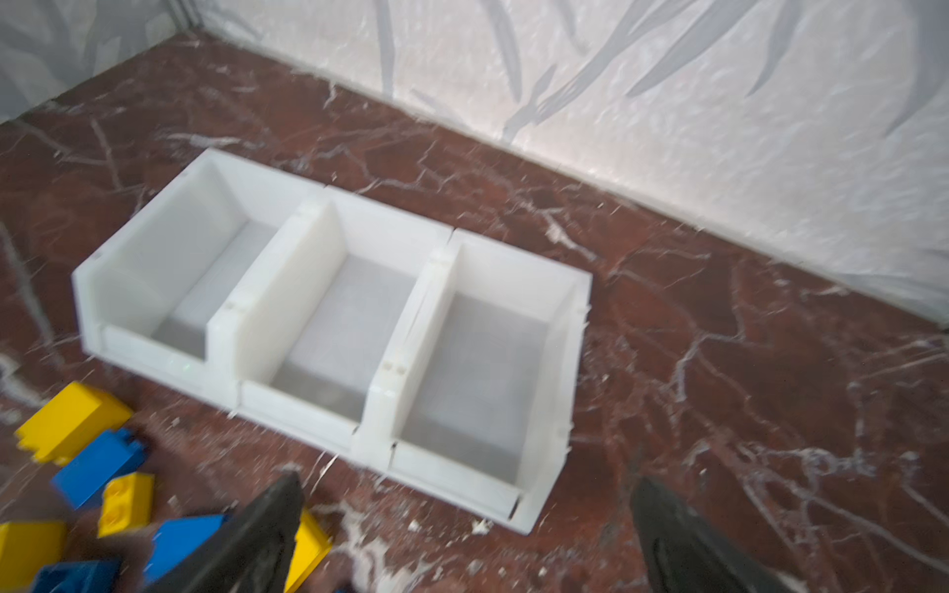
**Question:** Check whether the yellow lego near (x=84, y=412) sits less than 20 centimeters away from the jaw tips. Return a boolean.
**Answer:** false

**Question:** Check whether the yellow brick near (x=126, y=497) sits less than 11 centimeters away from the jaw tips. Return a boolean.
**Answer:** false

